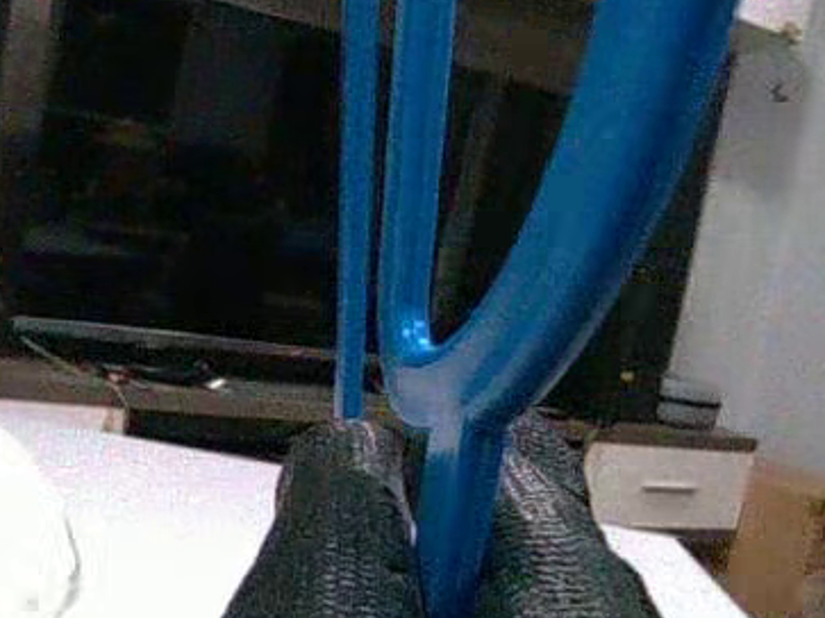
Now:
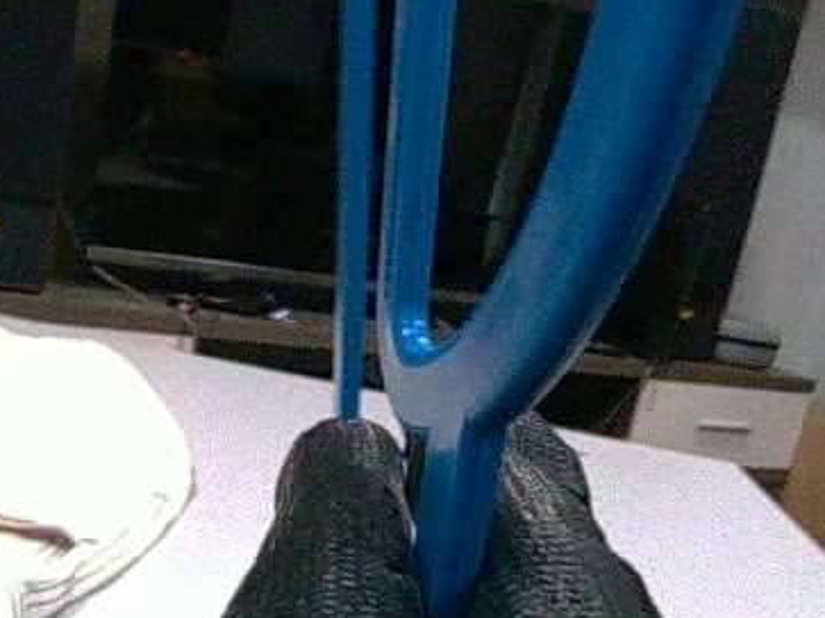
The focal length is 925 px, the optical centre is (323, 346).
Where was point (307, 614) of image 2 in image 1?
on the gripper
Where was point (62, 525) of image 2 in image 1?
out of view
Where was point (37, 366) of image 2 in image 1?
out of view
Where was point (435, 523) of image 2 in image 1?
on the gripper
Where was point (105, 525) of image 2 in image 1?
out of view
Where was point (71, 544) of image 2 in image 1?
out of view
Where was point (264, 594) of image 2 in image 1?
on the gripper
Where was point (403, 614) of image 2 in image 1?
on the gripper
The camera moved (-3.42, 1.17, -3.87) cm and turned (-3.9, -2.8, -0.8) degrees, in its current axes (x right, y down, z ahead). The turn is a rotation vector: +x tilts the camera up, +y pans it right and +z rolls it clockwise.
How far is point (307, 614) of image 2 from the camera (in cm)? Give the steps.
In image 1: it moves with the camera, so can't triangulate
Estimated depth ≈ 6.2 cm
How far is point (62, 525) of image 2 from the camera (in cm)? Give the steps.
In image 1: out of view, so can't triangulate
Estimated depth ≈ 42.7 cm
